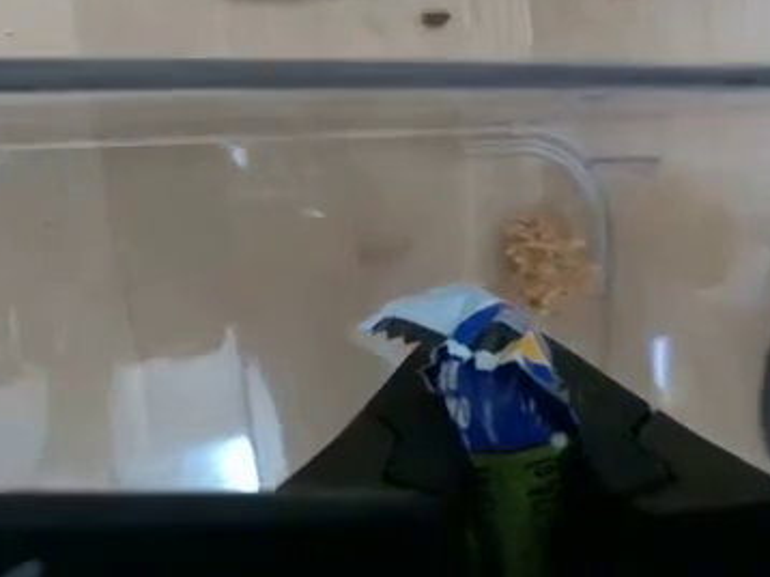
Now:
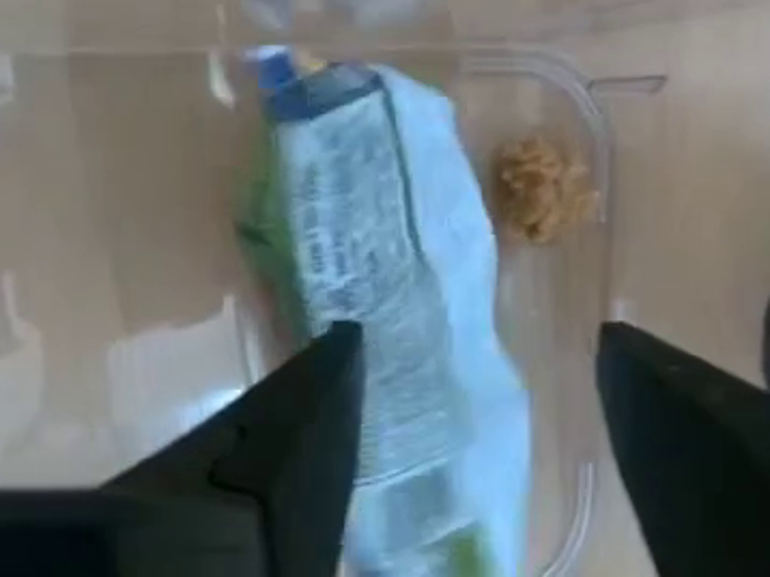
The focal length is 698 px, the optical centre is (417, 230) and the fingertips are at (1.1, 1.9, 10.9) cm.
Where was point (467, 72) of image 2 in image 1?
[470, 154]
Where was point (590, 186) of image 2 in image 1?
[589, 259]
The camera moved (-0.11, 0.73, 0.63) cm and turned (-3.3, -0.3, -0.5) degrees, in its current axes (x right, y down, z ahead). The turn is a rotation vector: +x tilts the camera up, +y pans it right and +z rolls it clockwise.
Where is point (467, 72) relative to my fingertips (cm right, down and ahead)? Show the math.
In image 1: (470, 154)
Lens distortion: small
Corrected for the turn = (470, 154) rotated by (3.3, 0.3, 0.5) degrees = (475, 113)
Disparity in y = 113 − 72 = 41 px
Pixels from centre = 113 − 230 = -117 px
Depth = (focal length × move down − pixels from centre × move ahead) ÷ disparity = (698 × 0.73 − (-117) × 0.63) ÷ 41 = (509.54 − (-73.71)) ÷ 41 = 583.25 ÷ 41 = 14.2 cm
Right of the camera = (x − centre x) × depth ÷ focal length = (467 − 417) × 14.2 ÷ 698 = 1.0 cm
Down from the camera = (y − centre y) × depth ÷ focal length = (72 − 230) × 14.2 ÷ 698 = -3.2 cm
Offset = (right, down, depth) − fingertips = (1.0, -3.2, 14.2) − (1.1, 1.9, 10.9) = (-0.1, -5.1, 3.3) cm
Would closing now pinch that exact spot? no
